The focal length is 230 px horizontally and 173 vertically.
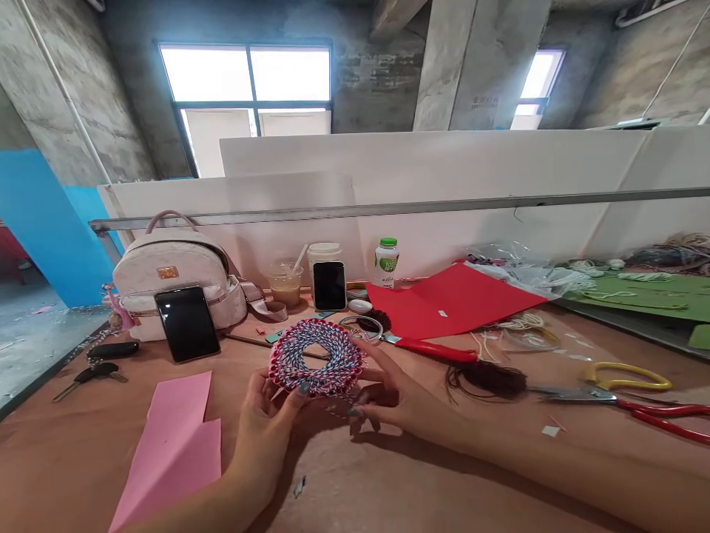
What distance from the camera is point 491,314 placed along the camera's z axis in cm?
57.5

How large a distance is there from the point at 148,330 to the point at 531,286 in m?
0.831

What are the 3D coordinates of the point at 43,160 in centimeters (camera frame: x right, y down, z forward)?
(-186.1, -86.1, 101.7)

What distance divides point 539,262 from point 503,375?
45.4cm

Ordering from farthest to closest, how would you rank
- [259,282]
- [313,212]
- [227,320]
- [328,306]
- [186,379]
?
[328,306]
[259,282]
[313,212]
[227,320]
[186,379]

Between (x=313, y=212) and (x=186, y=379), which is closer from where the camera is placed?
(x=186, y=379)

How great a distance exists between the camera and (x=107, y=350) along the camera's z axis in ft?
1.148

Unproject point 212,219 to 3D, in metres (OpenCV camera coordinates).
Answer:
(-0.332, -0.147, 0.487)

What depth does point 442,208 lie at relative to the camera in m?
0.693

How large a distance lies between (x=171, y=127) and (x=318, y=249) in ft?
11.576

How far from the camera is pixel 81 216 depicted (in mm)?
1355

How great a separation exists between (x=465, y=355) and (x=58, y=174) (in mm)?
2420

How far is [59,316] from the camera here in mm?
1747

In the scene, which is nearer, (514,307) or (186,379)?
(186,379)

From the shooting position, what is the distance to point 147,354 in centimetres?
35.9

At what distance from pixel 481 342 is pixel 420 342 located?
12.6 centimetres

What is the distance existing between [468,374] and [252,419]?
1.070ft

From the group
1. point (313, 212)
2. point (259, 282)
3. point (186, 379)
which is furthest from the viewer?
point (259, 282)

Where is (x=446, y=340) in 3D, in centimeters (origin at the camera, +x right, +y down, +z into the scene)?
(16.7, 18.7, 50.4)

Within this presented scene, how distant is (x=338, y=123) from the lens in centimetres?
325.9

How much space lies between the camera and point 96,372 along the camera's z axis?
0.308m

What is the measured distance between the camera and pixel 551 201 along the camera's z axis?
0.785 meters
